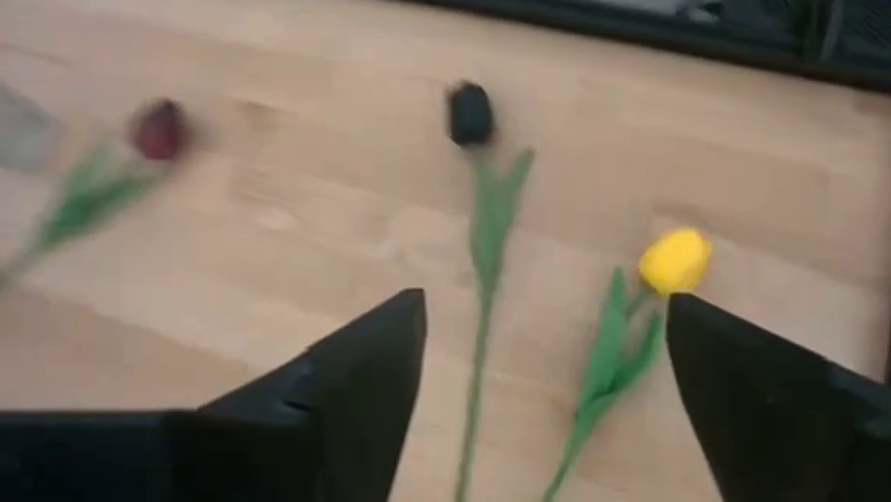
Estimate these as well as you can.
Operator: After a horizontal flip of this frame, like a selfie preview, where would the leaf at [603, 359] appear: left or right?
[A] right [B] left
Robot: B
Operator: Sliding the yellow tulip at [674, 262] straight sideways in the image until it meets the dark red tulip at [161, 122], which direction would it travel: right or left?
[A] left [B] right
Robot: A
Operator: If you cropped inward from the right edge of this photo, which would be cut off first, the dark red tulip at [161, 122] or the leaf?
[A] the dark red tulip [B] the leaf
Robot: B
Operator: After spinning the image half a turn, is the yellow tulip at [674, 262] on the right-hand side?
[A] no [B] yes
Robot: A
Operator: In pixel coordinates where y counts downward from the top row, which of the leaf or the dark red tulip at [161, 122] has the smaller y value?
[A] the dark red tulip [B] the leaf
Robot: A
